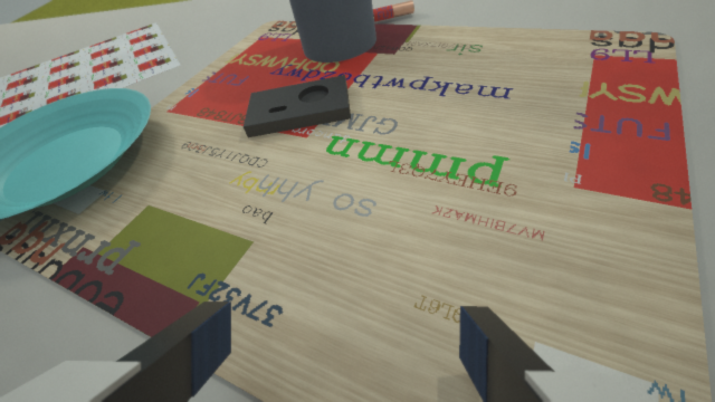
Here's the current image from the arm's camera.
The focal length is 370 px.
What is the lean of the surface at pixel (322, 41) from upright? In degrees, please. 0
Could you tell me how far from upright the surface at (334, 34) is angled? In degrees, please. 0
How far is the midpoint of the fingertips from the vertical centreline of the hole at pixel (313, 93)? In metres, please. 0.237
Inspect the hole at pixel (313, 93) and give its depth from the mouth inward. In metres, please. 0.006
